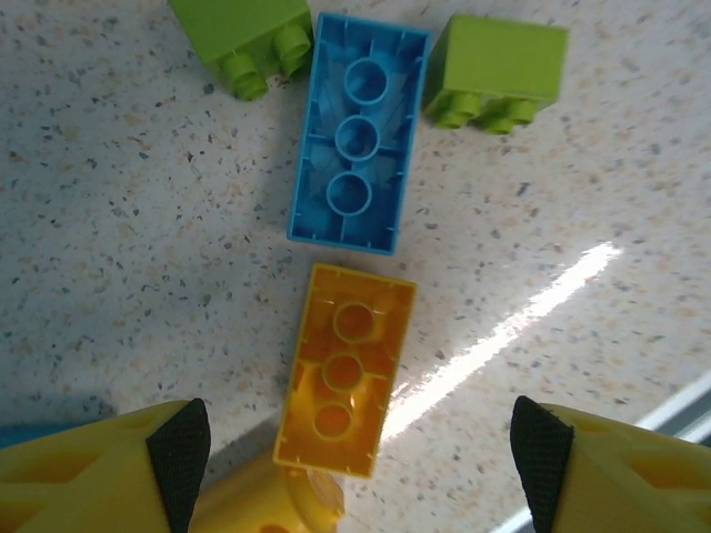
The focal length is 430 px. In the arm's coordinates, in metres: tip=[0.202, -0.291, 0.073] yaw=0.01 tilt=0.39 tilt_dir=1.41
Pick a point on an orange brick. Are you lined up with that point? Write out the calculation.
Orange brick: pixel (344, 369)
Spot straight below the gripper: (353, 367)
Error right in the picture ≈ -0.003 m
Error up in the picture ≈ -0.001 m
Picture right, in the arm's axes = (cos(yaw), sin(yaw)) = (cos(0.01), sin(0.01)) = (1.000, 0.010)
Picture up, in the arm's axes = (-sin(yaw), cos(yaw)) = (-0.010, 1.000)
Move = error right * picture right + error up * picture up = -0.003 * (1.000, 0.010) + (-0.001) * (-0.010, 1.000) = (-0.003, -0.001) m
Goal = tip + move = (0.202, -0.291) + (-0.003, -0.001) = (0.199, -0.292) m
Distance to move = sqrt((-0.003)^2 + (-0.001)^2) = 0.003 m
Lined up (within 0.02 m)? 0.003 < 0.02, so yes
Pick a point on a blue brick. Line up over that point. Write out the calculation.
Blue brick: pixel (358, 133)
Spot straight below the gripper: (353, 367)
Error right in the picture ≈ 0.002 m
Error up in the picture ≈ 0.070 m
Picture right, in the arm's axes = (cos(yaw), sin(yaw)) = (cos(0.01), sin(0.01)) = (1.000, 0.010)
Picture up, in the arm's axes = (-sin(yaw), cos(yaw)) = (-0.010, 1.000)
Move = error right * picture right + error up * picture up = 0.002 * (1.000, 0.010) + 0.070 * (-0.010, 1.000) = (0.001, 0.070) m
Goal = tip + move = (0.202, -0.291) + (0.001, 0.070) = (0.203, -0.221) m
Distance to move = sqrt(0.001^2 + 0.070^2) = 0.070 m
Lined up to begin with (within 0.02 m)? 0.070 >= 0.02, so no
